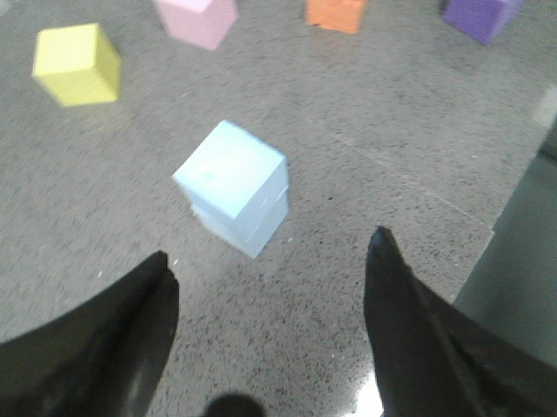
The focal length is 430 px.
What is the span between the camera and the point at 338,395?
354 millimetres

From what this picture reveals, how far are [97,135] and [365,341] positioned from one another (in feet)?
1.155

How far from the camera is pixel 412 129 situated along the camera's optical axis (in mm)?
452

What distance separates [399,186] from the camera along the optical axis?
426mm

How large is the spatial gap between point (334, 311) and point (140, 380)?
0.310 m

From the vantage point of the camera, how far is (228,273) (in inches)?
15.80

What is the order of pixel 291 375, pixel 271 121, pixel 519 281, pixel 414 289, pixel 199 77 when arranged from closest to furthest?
pixel 414 289, pixel 291 375, pixel 271 121, pixel 199 77, pixel 519 281

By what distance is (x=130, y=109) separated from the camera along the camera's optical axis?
486 millimetres

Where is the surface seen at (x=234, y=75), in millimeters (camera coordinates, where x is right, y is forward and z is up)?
(-52, 497, 133)

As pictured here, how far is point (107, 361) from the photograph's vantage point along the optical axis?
77mm

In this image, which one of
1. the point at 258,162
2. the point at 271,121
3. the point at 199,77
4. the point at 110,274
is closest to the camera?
the point at 258,162

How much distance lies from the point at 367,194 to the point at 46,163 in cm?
34.3

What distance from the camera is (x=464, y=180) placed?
0.424 metres

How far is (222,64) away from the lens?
1.656ft

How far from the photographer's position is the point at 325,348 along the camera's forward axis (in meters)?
0.369

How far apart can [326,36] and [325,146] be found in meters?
0.150

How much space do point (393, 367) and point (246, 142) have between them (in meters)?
0.243

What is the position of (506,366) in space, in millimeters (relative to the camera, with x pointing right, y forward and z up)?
(36, 68, -28)

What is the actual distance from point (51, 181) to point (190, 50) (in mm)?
216

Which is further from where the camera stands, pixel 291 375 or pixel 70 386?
pixel 291 375

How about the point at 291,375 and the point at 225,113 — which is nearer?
the point at 291,375

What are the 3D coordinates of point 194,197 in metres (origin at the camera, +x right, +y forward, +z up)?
(-0.064, 0.324, -0.006)

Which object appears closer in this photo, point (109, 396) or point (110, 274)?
point (109, 396)
